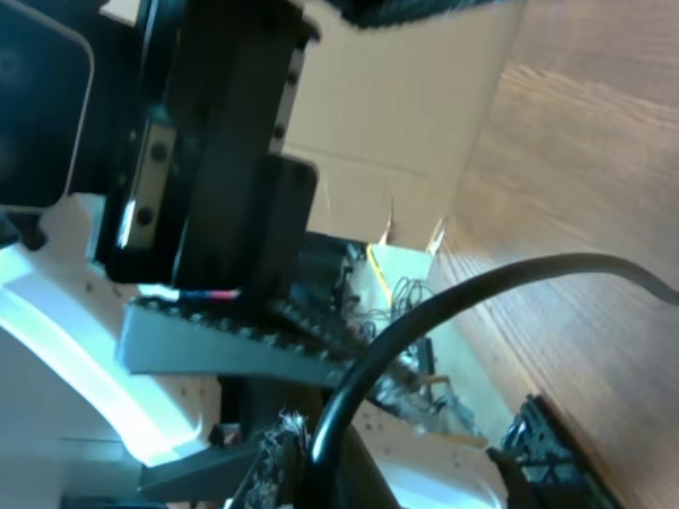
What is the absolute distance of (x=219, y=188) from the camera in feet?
0.54

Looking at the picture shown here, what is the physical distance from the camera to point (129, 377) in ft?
0.95

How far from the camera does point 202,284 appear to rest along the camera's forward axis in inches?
6.57

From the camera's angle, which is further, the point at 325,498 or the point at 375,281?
the point at 375,281

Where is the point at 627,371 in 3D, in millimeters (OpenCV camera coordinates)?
(298, 121, 531)

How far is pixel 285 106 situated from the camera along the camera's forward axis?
17.5cm

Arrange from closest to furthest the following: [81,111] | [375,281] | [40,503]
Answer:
[81,111]
[375,281]
[40,503]

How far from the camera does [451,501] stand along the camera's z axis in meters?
0.44

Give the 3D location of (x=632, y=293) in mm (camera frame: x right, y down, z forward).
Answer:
(307, 41, 541)

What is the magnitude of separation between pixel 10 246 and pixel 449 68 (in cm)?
75.4

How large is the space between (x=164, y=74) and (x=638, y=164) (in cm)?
56.6

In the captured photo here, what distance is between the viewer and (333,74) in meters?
0.80

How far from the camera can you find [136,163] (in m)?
0.14

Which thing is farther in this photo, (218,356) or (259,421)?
(259,421)

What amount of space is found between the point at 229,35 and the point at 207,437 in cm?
25.8

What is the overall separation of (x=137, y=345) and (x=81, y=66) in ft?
0.23

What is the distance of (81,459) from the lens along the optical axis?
4.18 meters
